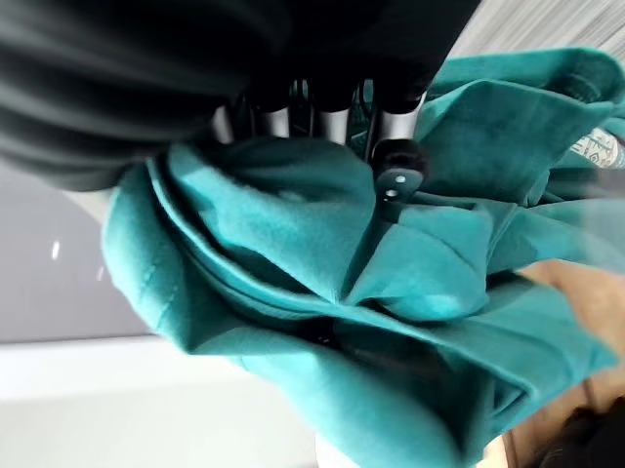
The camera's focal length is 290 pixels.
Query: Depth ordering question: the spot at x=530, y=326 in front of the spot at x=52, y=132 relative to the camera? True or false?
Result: false
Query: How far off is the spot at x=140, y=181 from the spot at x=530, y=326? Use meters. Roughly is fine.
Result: 0.11 m
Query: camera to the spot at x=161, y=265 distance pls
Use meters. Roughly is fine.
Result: 0.07 m
